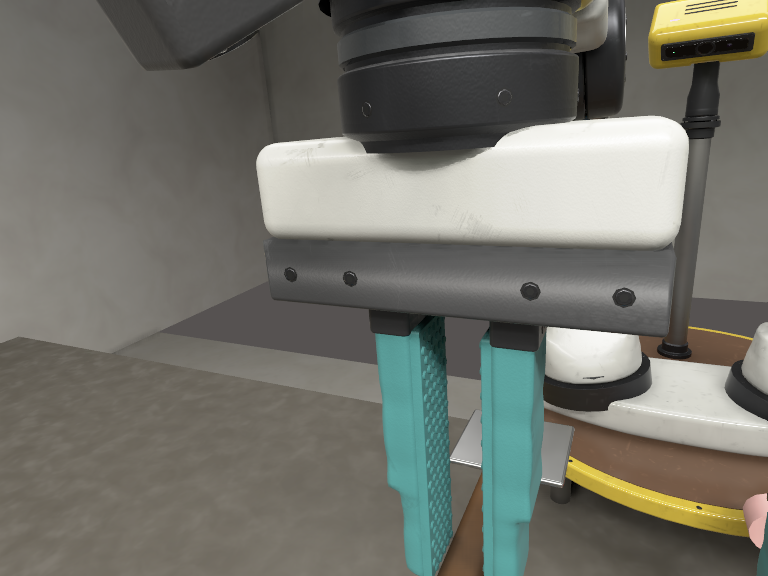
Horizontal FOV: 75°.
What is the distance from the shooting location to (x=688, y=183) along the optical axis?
82.5cm

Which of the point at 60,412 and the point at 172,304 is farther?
the point at 172,304

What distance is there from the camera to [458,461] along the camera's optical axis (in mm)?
249

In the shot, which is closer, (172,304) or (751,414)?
(751,414)

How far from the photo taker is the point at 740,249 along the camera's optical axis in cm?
347.8

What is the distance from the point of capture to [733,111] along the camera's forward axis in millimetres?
3267

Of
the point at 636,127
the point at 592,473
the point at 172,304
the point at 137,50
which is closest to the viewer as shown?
the point at 137,50

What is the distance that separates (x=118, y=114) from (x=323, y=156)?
3834mm

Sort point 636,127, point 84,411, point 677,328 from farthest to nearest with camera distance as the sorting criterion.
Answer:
point 84,411 → point 677,328 → point 636,127

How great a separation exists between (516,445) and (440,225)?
7.1 centimetres

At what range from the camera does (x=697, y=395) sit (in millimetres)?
699

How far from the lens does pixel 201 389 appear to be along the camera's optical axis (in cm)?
112.8

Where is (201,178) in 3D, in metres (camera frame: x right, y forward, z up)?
(-1.467, 4.045, 0.880)

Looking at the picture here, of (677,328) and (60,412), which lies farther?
(60,412)

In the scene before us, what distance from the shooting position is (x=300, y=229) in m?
0.146

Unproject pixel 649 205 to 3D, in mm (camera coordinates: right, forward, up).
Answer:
(56, 106, 17)

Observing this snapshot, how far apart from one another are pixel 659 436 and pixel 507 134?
0.701m

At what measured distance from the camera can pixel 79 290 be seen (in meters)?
3.197

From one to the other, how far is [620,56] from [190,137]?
405.0 cm

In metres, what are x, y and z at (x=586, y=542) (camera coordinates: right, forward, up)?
(0.262, 0.652, -0.330)

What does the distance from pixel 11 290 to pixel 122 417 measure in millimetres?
2403

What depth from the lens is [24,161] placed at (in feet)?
9.364

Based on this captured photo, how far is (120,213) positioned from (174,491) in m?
3.107
